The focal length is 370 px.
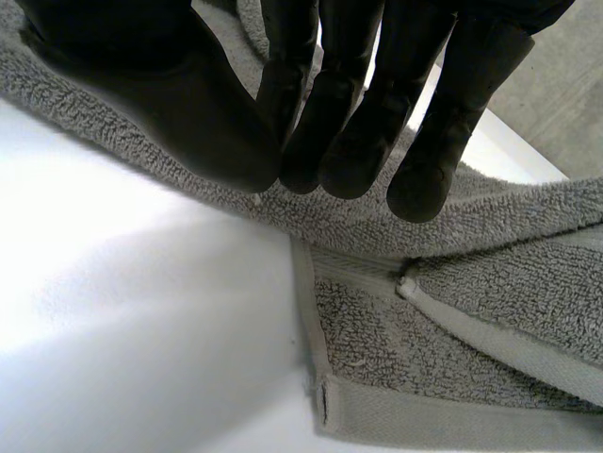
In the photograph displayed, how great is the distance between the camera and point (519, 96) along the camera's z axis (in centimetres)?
62.5

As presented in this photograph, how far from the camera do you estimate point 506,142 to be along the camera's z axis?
558 mm

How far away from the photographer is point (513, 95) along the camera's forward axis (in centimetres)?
63.1

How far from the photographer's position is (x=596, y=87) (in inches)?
21.57

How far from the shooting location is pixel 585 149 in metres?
0.567

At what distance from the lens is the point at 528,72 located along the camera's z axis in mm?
611

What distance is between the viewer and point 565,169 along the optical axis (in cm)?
58.8
